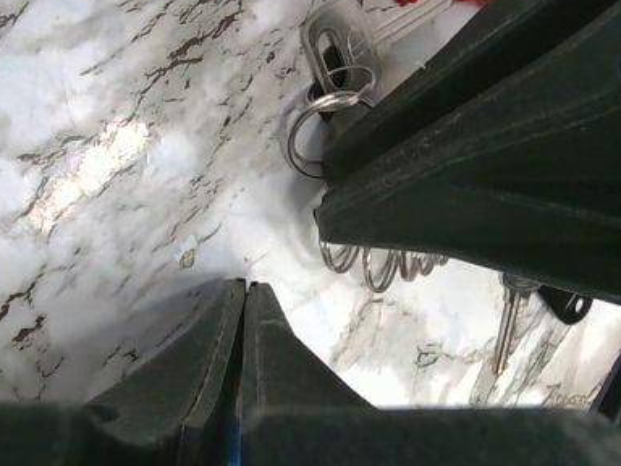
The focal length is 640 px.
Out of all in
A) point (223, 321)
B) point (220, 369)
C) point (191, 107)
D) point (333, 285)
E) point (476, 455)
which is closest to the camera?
point (476, 455)

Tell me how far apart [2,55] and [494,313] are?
0.19 metres

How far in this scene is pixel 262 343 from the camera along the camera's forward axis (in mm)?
103

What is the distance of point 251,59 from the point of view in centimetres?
14.6

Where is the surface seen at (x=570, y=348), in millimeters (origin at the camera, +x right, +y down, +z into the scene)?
(113, 50, 284)

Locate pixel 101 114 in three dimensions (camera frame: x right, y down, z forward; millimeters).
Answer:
(-42, -24, 123)

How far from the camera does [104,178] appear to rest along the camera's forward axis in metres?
0.13

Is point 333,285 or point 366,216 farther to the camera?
point 333,285

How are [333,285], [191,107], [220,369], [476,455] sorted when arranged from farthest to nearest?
[333,285] → [191,107] → [220,369] → [476,455]

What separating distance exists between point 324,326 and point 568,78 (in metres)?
0.10

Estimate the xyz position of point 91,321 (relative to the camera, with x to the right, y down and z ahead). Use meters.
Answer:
(-0.045, 0.018, 0.129)

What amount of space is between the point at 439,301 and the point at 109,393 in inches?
5.74

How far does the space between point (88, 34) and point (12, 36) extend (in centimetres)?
1.4

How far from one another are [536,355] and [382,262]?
0.11 meters

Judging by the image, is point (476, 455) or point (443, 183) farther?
point (443, 183)

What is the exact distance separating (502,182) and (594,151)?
0.02 metres

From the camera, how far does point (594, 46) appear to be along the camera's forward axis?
0.329 feet

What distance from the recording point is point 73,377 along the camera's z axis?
12.8 cm

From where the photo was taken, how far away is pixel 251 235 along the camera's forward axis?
0.15m

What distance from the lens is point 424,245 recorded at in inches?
5.74

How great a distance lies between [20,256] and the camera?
117 mm

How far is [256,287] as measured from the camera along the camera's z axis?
14.1 cm

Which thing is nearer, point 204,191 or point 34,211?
point 34,211
